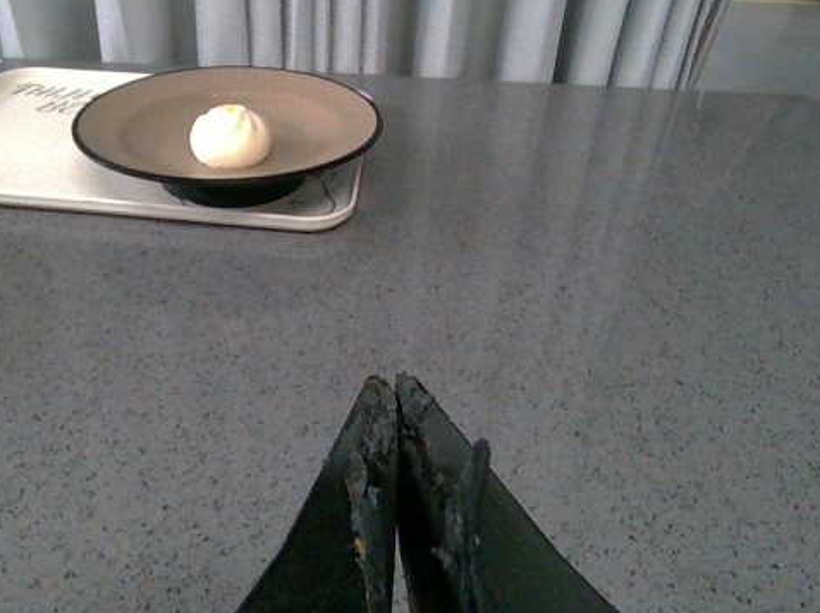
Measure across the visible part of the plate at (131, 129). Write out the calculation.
True size ≈ 21.1 cm
Edges: (74, 136), (379, 136)
Size in pixels = 379 - 74 = 305 px
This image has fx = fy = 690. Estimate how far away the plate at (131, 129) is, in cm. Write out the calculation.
Depth = focal length × true size / size in pixels = 690 × 21.1 / 305 = 47.7 cm
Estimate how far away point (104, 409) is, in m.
0.320
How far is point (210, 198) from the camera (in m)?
0.474
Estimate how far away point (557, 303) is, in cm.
40.0
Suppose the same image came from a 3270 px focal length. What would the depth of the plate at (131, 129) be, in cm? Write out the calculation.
Depth = focal length × true size / size in pixels = 3270 × 21.1 / 305 = 226.2 cm
